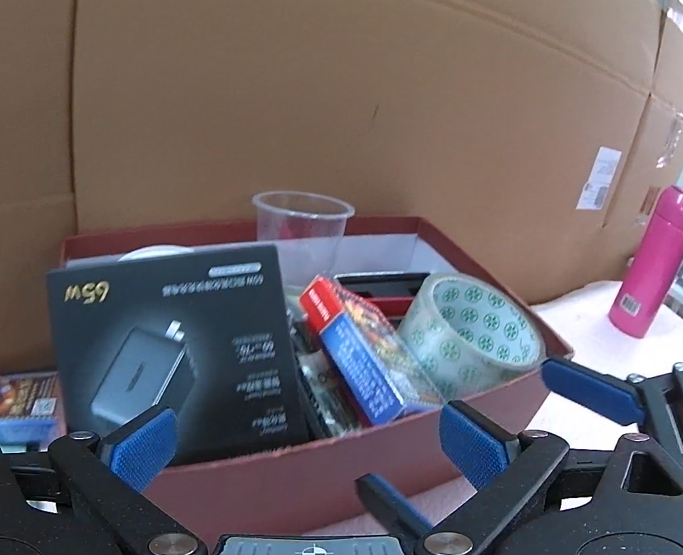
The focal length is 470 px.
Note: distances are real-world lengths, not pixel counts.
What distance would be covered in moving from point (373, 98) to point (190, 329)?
230mm

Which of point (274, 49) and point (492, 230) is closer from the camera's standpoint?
point (274, 49)

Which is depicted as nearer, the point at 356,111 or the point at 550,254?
the point at 356,111

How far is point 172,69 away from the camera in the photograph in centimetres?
24.9

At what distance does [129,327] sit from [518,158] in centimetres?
41.0

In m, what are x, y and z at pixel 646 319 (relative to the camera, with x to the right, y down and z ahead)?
(0.399, 0.049, 0.514)

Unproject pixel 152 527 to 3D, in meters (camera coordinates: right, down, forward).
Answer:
(-0.029, 0.039, 0.061)

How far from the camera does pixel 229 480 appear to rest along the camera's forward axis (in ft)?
0.552

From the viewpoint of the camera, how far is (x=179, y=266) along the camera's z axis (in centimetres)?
18.5

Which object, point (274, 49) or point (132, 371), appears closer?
point (132, 371)

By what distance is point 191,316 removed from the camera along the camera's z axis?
18.4 centimetres

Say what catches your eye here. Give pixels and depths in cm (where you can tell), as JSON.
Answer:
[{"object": "card box", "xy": [367, 361], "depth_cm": 23.0}, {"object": "pink bottle", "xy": [655, 260], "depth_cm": 48.6}, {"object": "dark red box", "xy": [292, 473], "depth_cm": 18.6}, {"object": "tape roll", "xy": [470, 336]}, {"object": "clear plastic cup", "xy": [301, 229]}]

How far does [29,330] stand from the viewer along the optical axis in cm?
28.4

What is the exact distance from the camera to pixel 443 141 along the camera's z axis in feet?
1.269

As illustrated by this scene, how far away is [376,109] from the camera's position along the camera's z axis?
13.26 inches

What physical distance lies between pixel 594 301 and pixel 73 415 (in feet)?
2.100

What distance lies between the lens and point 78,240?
265mm

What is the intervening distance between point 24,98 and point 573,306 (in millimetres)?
628
